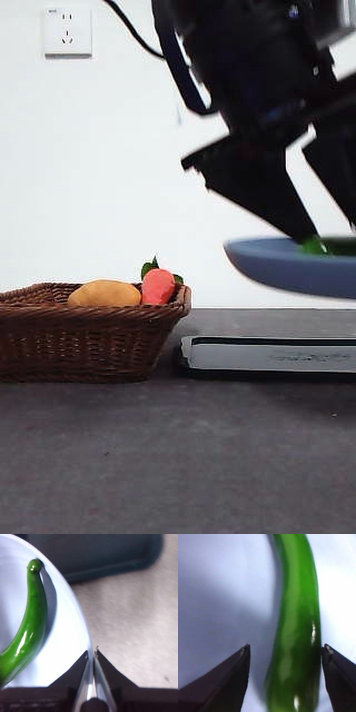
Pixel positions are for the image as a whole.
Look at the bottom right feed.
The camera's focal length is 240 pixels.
the long glossy green pepper at 296,625 along-axis offset from the gripper tips: 0.03 m.
